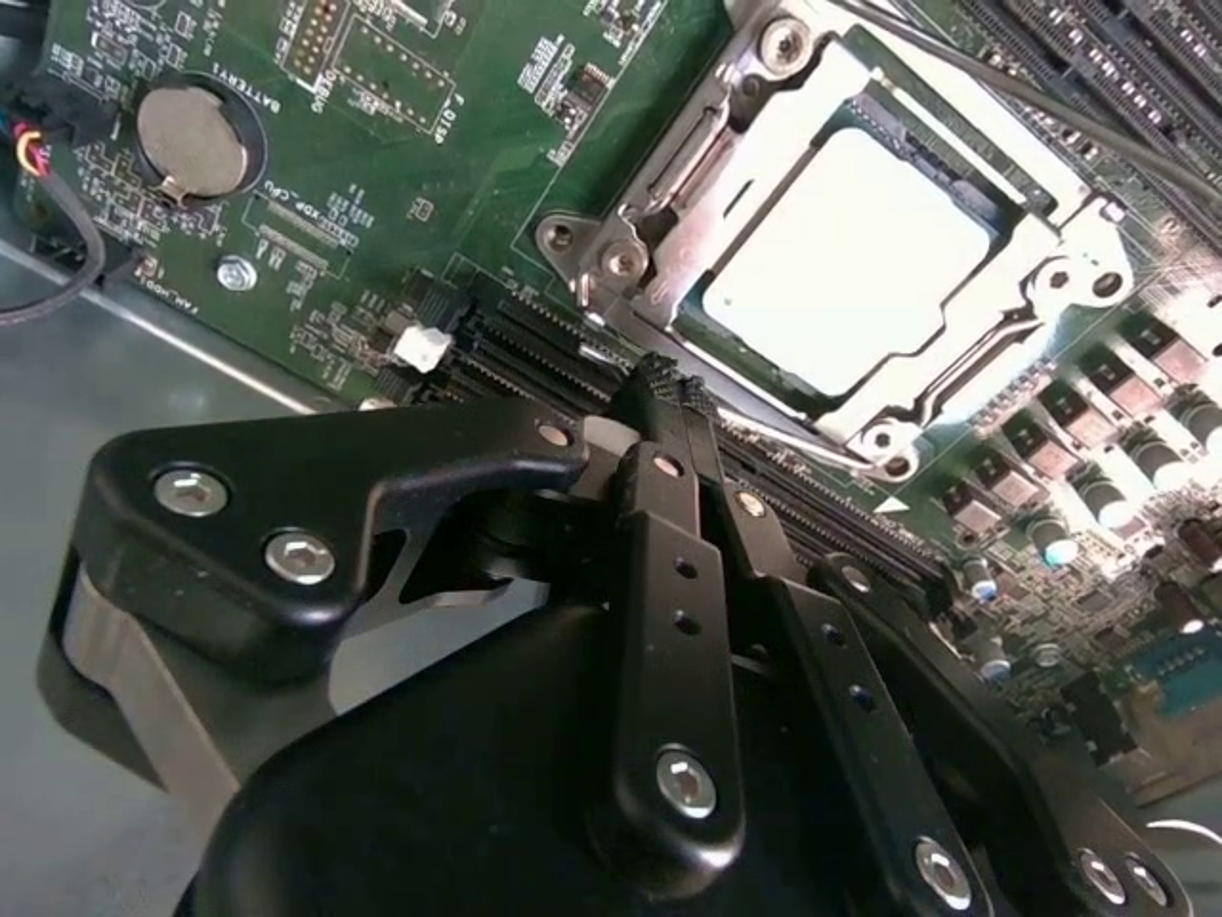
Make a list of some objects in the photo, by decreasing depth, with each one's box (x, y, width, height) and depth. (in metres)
- green motherboard: [42, 0, 1180, 722], 0.142 m
- black cable: [0, 172, 107, 155], 0.134 m

